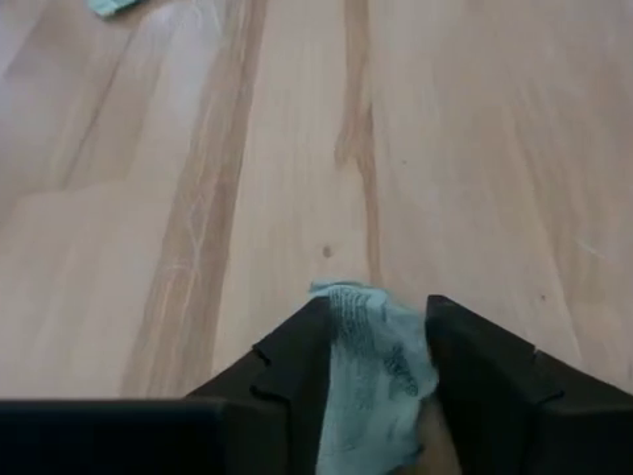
Input: Can you tell how far the spot at (418, 136) is from the camera (inches)? Reply in plain English.
Output: In camera coordinates, the spot at (418, 136) has a depth of 4in.
Input: Where along the depth axis is the spot at (271, 304), counting from the camera (inches)? Reply in plain English.
Output: In this image, the depth of the spot at (271, 304) is roughly 4in.
Input: Tell me the distance between the spot at (368, 107) and the spot at (463, 139). Measure in inches. Reply in plain English.
Output: The segment joining the spot at (368, 107) and the spot at (463, 139) has a length of 1in.
Input: what depth is the spot at (463, 139) at
Measure in inches. Reply in plain English.
Output: The camera's distance to the spot at (463, 139) comes out to 4in.
Input: What's the camera depth reading for the spot at (336, 110) (inches)? Reply in plain English.
Output: Looking through the camera, the spot at (336, 110) is about 5in away.
Input: Can you see whether the spot at (543, 62) or the spot at (616, 319) is farther from the camera? Reply in plain English.
Output: Checking the spot at (543, 62) against the spot at (616, 319), the farther from the camera turns out to be the spot at (543, 62).
